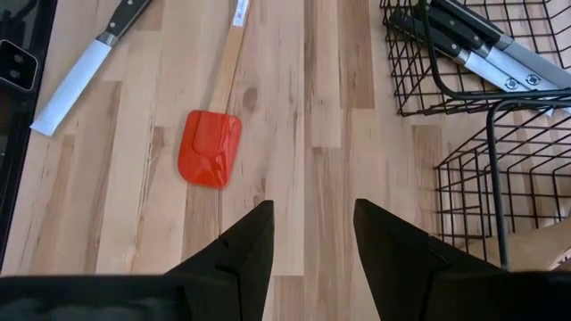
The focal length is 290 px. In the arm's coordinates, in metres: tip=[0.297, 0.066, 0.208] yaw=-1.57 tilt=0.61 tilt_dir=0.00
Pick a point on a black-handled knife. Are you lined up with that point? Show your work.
Black-handled knife: at (46, 120)
Spot straight below the gripper: (300, 227)
Gap right in the image ≈ -0.284 m
Gap up in the image ≈ 0.112 m
Image right, in the arm's axes = (cos(yaw), sin(yaw)) = (cos(-1.57), sin(-1.57)) = (0.001, -1.000)
Image up, in the arm's axes = (-sin(yaw), cos(yaw)) = (1.000, 0.001)
Move = gap right · image right + gap up · image up = -0.284 · (0.001, -1.000) + 0.112 · (1.000, 0.001) = (0.112, 0.284) m
Goal = tip + move = (0.297, 0.066) + (0.112, 0.284) = (0.409, 0.350) m
Length of the move = √(0.112² + 0.284²) = 0.305 m
Lined up (within 0.02 m)? 0.305 ≥ 0.02, so no
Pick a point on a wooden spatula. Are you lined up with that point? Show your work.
Wooden spatula: at (540, 246)
Spot straight below the gripper: (300, 227)
Gap right in the image ≈ 0.238 m
Gap up in the image ≈ -0.018 m
Image right, in the arm's axes = (cos(yaw), sin(yaw)) = (cos(-1.57), sin(-1.57)) = (0.001, -1.000)
Image up, in the arm's axes = (-sin(yaw), cos(yaw)) = (1.000, 0.001)
Move = gap right · image right + gap up · image up = 0.238 · (0.001, -1.000) + (-0.018) · (1.000, 0.001) = (-0.018, -0.238) m
Goal = tip + move = (0.297, 0.066) + (-0.018, -0.238) = (0.279, -0.172) m
Length of the move = √((-0.018)² + (-0.238)²) = 0.239 m
Lined up (within 0.02 m)? 0.239 ≥ 0.02, so no
